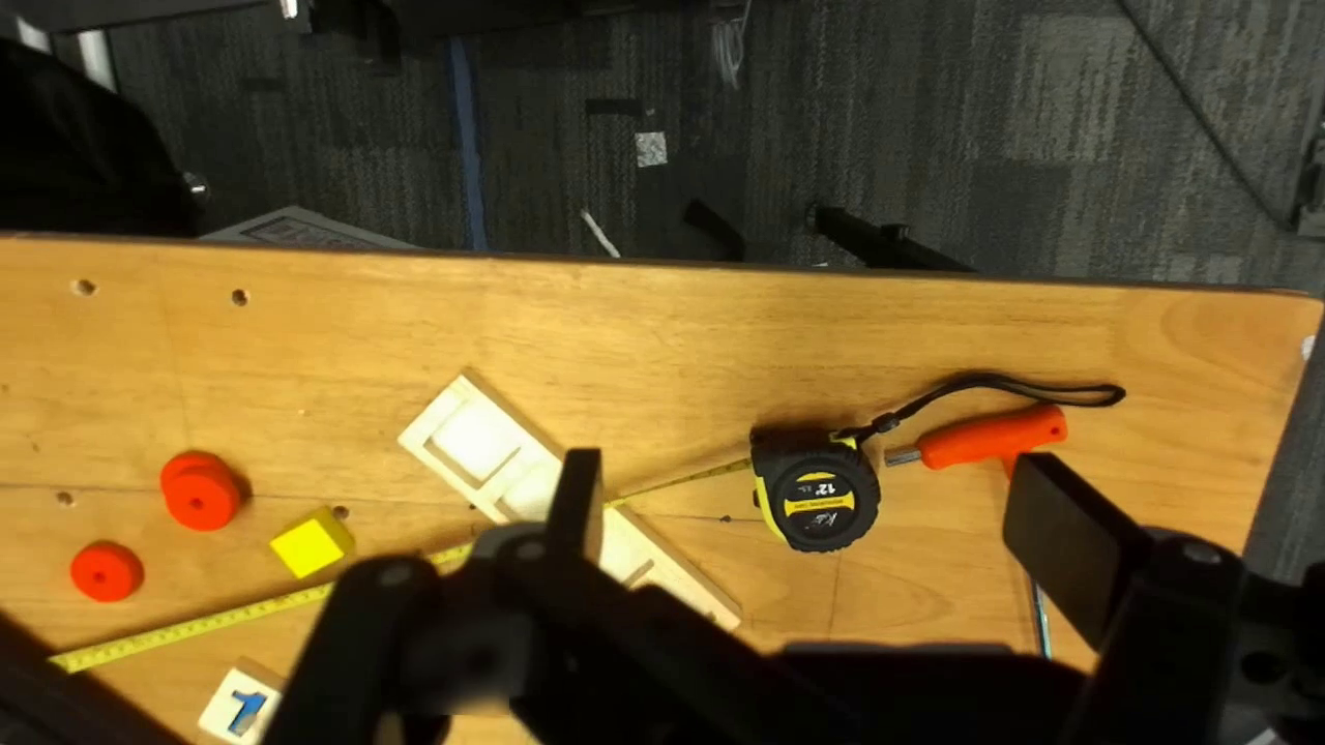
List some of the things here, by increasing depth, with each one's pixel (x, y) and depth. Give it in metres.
black tape measure: [819, 493], 0.393 m
red handled screwdriver: [1004, 437], 0.408 m
red round knob: [201, 493], 0.411 m
yellow block: [319, 540], 0.423 m
red round knob: [105, 571], 0.440 m

